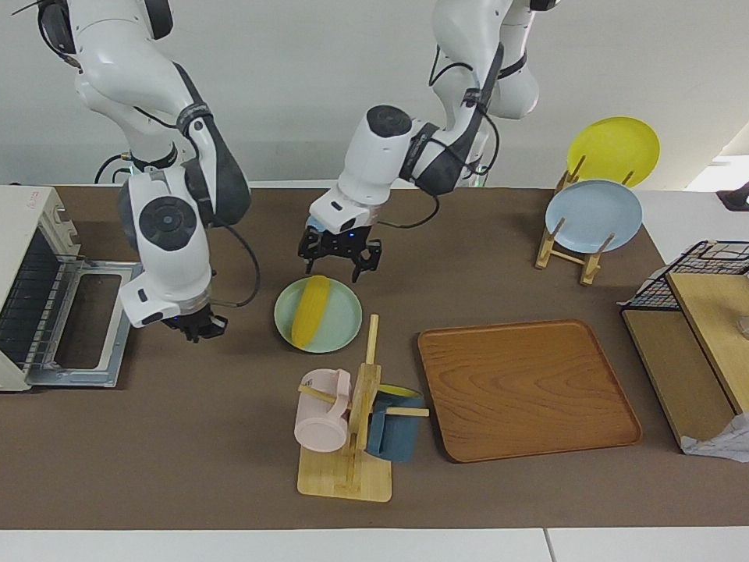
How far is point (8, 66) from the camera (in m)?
1.59
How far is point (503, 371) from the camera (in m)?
0.94
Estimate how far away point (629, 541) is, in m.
0.78
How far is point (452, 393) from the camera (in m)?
0.92
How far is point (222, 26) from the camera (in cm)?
150.9
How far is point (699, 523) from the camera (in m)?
0.80
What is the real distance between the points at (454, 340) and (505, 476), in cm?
26.6
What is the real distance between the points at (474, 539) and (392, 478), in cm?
15.4
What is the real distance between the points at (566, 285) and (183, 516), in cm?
91.9
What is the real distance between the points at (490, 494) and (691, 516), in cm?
33.9
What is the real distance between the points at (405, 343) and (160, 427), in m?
0.50
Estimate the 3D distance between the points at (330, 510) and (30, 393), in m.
0.59
